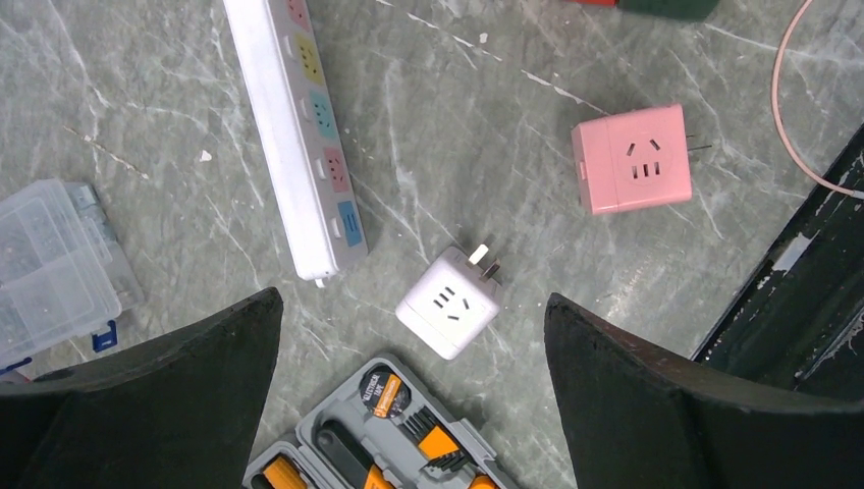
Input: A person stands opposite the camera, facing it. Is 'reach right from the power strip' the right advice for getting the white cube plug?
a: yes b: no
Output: b
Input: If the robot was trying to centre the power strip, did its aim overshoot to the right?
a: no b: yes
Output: b
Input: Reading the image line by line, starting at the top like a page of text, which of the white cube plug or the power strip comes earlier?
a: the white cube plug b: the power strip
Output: b
